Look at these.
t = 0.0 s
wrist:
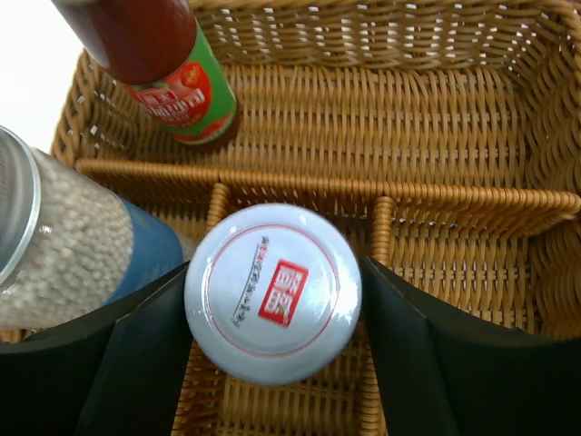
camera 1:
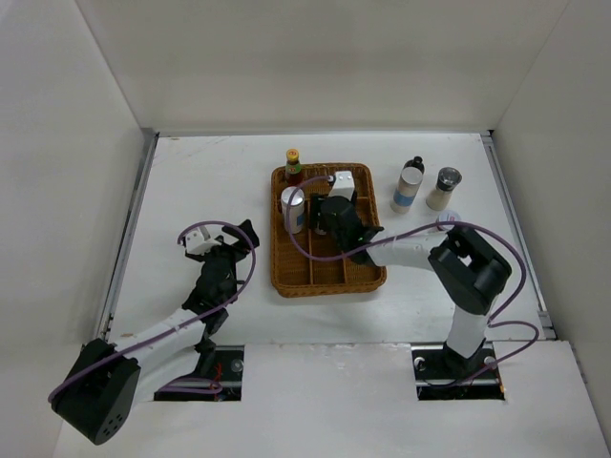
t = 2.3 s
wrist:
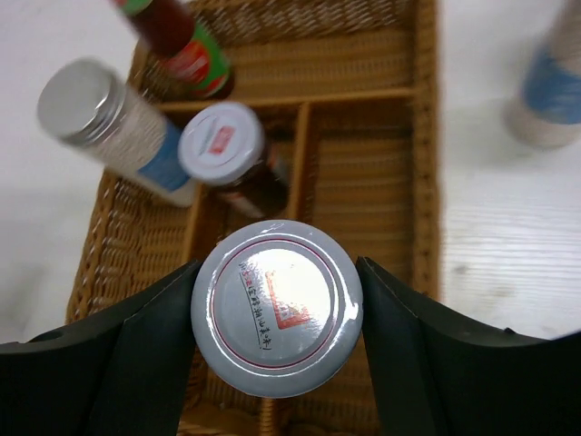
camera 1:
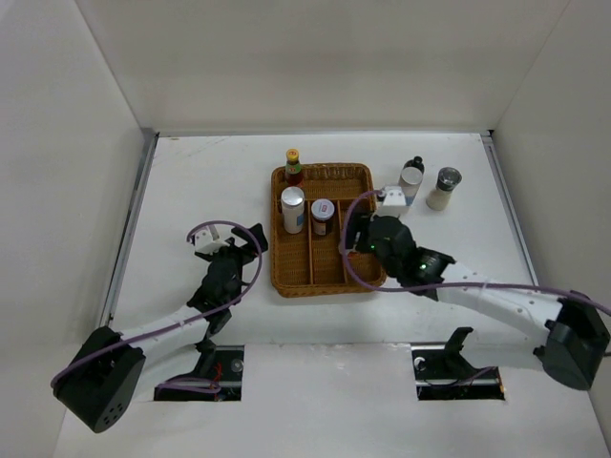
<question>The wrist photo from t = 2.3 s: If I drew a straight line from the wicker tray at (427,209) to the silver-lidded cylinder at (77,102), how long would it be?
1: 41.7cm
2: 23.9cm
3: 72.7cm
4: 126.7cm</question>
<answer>2</answer>
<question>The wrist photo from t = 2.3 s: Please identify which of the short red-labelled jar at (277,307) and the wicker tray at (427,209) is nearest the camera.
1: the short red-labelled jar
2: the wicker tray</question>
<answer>1</answer>
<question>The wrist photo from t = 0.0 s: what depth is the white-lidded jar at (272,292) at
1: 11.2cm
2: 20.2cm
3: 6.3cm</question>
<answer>1</answer>
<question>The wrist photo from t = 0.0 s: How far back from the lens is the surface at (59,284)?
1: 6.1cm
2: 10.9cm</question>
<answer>2</answer>
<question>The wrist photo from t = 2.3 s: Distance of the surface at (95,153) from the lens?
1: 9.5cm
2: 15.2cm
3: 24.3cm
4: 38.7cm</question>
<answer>3</answer>
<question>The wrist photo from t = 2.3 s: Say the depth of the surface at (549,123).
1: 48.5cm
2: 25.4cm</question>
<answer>2</answer>
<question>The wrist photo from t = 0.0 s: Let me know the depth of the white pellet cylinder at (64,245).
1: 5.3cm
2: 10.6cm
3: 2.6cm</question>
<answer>2</answer>
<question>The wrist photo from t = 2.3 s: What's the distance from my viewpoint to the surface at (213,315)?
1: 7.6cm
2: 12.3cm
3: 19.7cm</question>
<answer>2</answer>
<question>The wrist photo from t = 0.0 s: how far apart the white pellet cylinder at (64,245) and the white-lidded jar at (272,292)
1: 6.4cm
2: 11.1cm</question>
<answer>1</answer>
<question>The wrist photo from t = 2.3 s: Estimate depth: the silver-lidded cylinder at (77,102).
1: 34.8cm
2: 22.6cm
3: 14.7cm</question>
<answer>2</answer>
